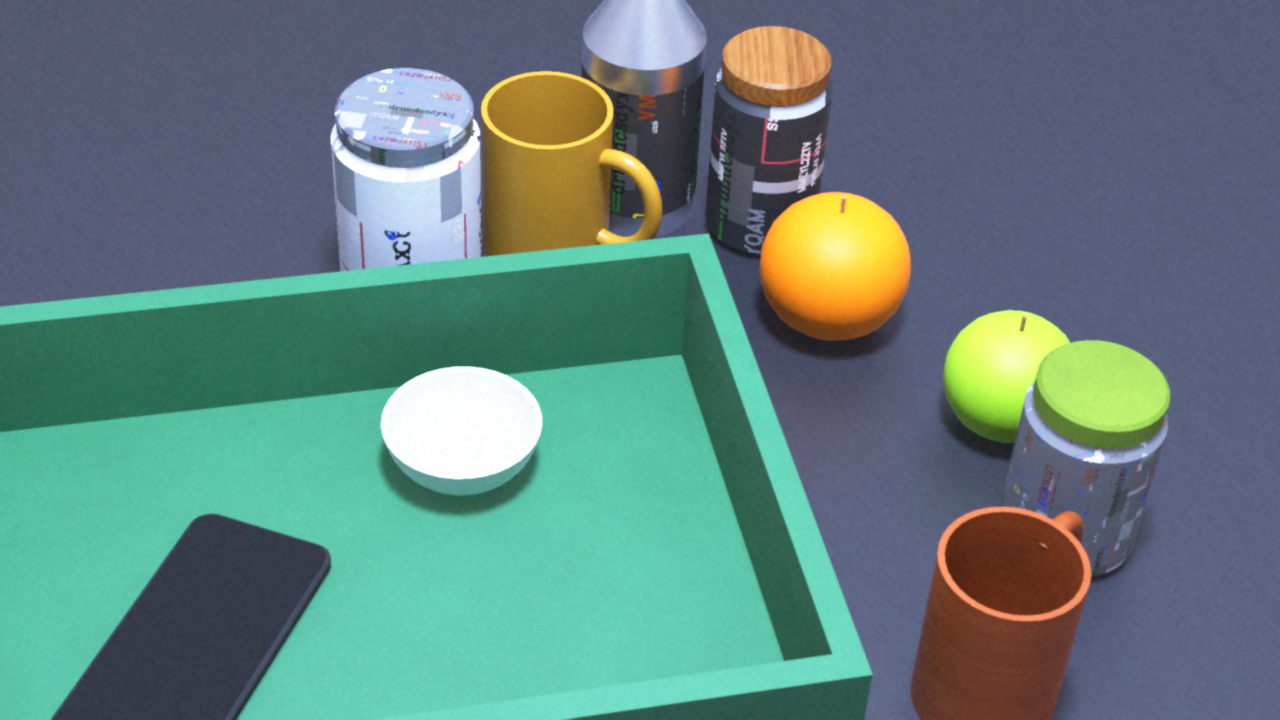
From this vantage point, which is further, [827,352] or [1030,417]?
[827,352]

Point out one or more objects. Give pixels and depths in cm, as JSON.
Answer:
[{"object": "bowl", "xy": [461, 429], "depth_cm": 108.0}]

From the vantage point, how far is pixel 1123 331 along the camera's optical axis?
46.07 inches

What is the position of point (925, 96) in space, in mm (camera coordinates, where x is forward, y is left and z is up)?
(1331, -182, 168)

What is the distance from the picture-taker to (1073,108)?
1328 mm

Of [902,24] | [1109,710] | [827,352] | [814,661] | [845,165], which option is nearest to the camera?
[814,661]

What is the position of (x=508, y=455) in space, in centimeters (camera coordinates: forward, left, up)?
(106.6, 6.7, -4.9)

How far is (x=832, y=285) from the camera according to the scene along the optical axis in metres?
1.103

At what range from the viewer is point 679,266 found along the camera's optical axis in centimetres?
109.3

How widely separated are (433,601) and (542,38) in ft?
1.600

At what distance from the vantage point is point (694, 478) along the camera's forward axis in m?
1.068

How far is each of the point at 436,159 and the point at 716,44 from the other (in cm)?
34.8

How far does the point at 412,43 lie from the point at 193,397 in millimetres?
359

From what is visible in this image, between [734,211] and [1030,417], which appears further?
[734,211]

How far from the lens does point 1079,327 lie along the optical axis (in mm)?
1171

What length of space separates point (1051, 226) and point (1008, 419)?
0.213 m

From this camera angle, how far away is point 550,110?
117.7cm

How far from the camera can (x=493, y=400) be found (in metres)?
1.078
